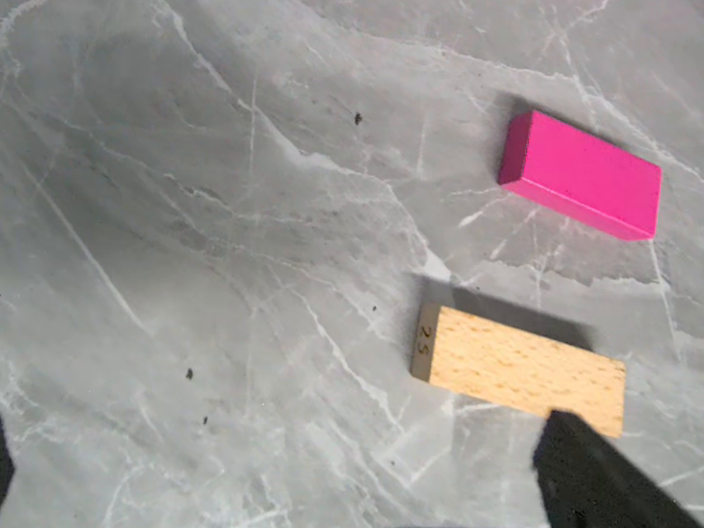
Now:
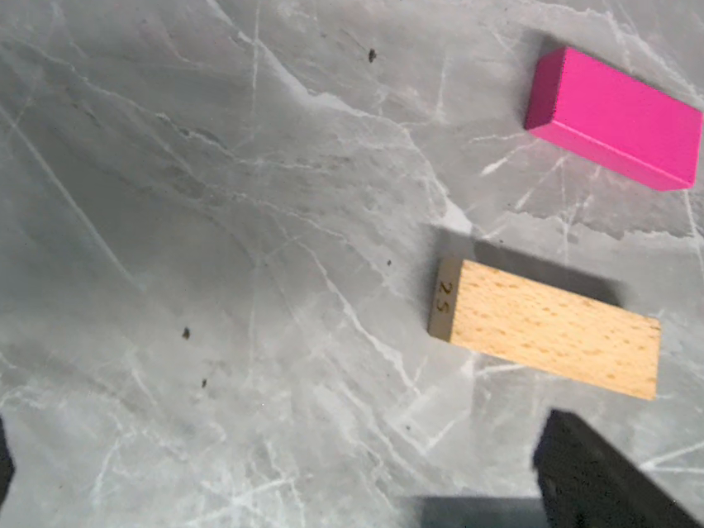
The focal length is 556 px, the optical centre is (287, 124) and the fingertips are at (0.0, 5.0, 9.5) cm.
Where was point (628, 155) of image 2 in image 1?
[591, 208]
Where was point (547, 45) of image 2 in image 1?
[517, 106]
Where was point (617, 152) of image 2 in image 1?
[582, 205]
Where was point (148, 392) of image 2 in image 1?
[154, 428]
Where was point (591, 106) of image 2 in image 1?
[557, 163]
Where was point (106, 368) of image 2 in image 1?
[117, 405]
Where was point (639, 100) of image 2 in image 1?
[601, 157]
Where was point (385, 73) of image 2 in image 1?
[370, 134]
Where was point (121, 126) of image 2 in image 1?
[133, 185]
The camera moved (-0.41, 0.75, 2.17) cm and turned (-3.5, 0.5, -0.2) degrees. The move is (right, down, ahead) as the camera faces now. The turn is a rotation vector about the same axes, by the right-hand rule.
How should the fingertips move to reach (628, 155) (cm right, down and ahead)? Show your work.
Same point in image 1: (591, 208)
Lens distortion: small
Without the rotation = (591, 208) rotated by (3.5, -0.5, 0.2) degrees = (582, 174)
Parallax in x = 582 - 628 = -46 px
Pixels from centre = 582 - 287 = 295 px
Depth = (focal length · move right - pixels from centre · move ahead) / parallax = (556 · (-0.41) - 295 · 2.17) / (-46) = (-227.96 - 640.15) / (-46) = -868.11 / (-46) = 18.9 cm
Right of the camera = (x - centre x) · depth / focal length = (628 - 287) · 18.9 / 556 = 11.6 cm
Down from the camera = (y - centre y) · depth / focal length = (155 - 124) · 18.9 / 556 = 1.1 cm
From the fingertips = (right, down, depth) - fingertips = (11.6, 1.1, 18.9) - (0.0, 5.0, 9.5) = (11.6, -3.9, 9.4) cm
If I closed now, would that point be between the fingertips? no
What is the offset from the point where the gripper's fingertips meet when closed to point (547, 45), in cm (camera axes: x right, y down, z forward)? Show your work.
Same point in image 1: (517, 106)
Lens distortion: small
Without the rotation = (517, 106) rotated by (3.5, -0.5, 0.2) degrees = (512, 73)
Parallax in x = 512 - 547 = -35 px
Pixels from centre = 512 - 287 = 225 px
Depth = (focal length · move right - pixels from centre · move ahead) / parallax = (556 · (-0.41) - 225 · 2.17) / (-35) = (-227.96 - 488.25) / (-35) = -716.21 / (-35) = 20.5 cm
Right of the camera = (x - centre x) · depth / focal length = (547 - 287) · 20.5 / 556 = 9.6 cm
Down from the camera = (y - centre y) · depth / focal length = (45 - 124) · 20.5 / 556 = -2.9 cm
From the fingertips = (right, down, depth) - fingertips = (9.6, -2.9, 20.5) - (0.0, 5.0, 9.5) = (9.6, -7.9, 11.0) cm
If I closed now, would that point be between the fingertips? no
